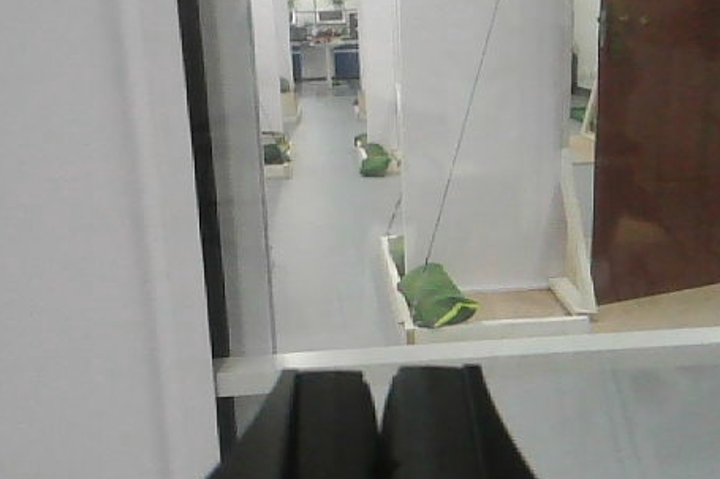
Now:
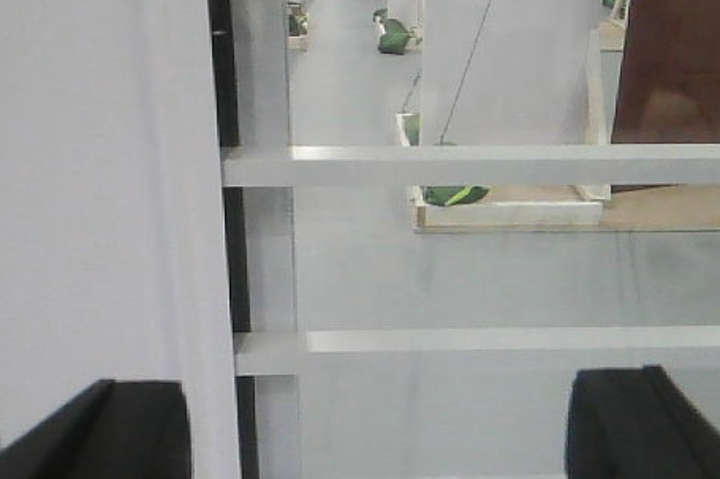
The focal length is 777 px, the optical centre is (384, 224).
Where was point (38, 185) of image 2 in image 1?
[59, 393]
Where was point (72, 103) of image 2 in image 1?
[89, 322]
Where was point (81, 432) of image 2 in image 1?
on the gripper
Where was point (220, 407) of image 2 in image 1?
out of view
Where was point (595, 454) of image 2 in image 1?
on the gripper
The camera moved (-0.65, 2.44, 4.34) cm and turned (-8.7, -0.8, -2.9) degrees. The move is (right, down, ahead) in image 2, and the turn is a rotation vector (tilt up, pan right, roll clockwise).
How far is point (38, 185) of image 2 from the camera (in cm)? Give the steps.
Match in image 1: (59, 393)
Lens distortion: small
Without the rotation = (59, 393) rotated by (8.7, 0.8, 2.9) degrees = (73, 256)
Disparity in y = 256 - 185 = 71 px
Pixels from centre = 256 - 224 = 32 px
Depth = (focal length * move down - pixels from centre * move ahead) / disparity = (777 * 2.44 - 32 * 4.34) / 71 = (1895.88 - 138.88) / 71 = 1757 / 71 = 24.7 cm
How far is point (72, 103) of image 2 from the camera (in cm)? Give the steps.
Match in image 1: (89, 322)
Lens distortion: small
Without the rotation = (89, 322) rotated by (8.7, 0.8, 2.9) degrees = (102, 189)
Disparity in y = 189 - 103 = 86 px
Pixels from centre = 189 - 224 = -35 px
Depth = (focal length * move down - pixels from centre * move ahead) / disparity = (777 * 2.44 - (-35) * 4.34) / 86 = (1895.88 - (-151.9)) / 86 = 2047.78 / 86 = 23.8 cm
